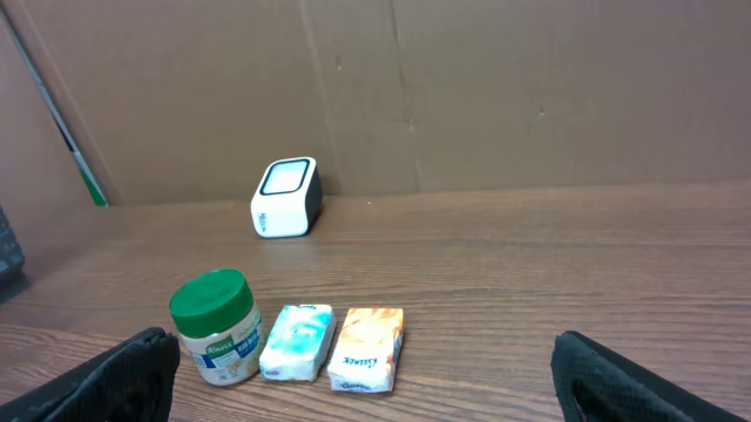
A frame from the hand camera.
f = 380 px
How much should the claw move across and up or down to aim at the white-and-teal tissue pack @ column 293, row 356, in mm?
That's 68 mm to the left and 177 mm down.

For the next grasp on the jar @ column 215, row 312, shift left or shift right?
It's left for the jar @ column 215, row 312.

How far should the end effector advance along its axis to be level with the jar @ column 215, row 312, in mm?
Around 171 mm to go.

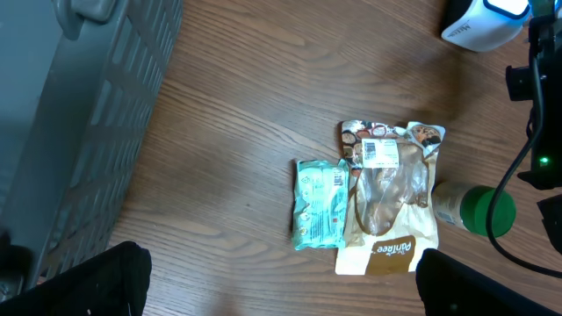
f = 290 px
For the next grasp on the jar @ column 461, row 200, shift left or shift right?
It's right for the jar @ column 461, row 200.

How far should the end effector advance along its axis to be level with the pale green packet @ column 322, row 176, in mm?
Around 262 mm to go.

